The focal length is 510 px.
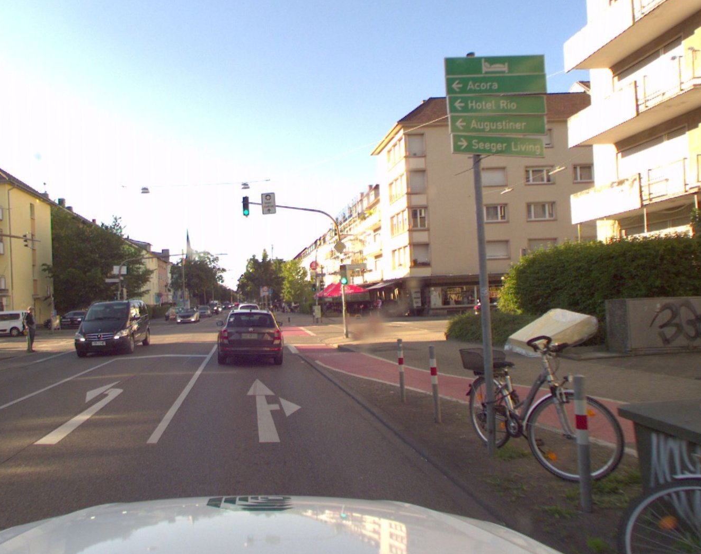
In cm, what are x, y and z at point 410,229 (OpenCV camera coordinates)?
(401, -349, 4091)

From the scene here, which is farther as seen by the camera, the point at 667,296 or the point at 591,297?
the point at 591,297

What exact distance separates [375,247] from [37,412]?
46.0 metres

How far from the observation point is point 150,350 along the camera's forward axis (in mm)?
16938

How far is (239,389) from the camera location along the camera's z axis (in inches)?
357

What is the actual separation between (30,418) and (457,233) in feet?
123

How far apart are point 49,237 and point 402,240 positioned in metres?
33.0

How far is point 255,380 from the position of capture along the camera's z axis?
33.9ft

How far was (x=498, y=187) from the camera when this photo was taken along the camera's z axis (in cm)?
4250

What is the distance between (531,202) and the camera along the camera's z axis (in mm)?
43141

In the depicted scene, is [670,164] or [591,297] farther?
[670,164]

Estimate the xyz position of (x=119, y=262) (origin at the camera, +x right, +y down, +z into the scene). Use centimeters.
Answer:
(-2054, -131, 4244)

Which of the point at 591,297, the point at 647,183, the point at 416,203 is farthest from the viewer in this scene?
the point at 416,203

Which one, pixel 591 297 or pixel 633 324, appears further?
pixel 591 297

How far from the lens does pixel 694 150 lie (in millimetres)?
18203

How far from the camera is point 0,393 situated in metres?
8.70

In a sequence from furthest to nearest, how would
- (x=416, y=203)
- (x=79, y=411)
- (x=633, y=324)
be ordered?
(x=416, y=203) > (x=633, y=324) > (x=79, y=411)

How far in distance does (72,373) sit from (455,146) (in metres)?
10.4

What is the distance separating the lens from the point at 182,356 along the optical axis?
15.0 metres

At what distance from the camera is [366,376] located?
10.7m

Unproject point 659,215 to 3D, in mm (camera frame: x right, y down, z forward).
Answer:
(9731, -1934, 19517)

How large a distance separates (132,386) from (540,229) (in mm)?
38813

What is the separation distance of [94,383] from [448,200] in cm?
3517
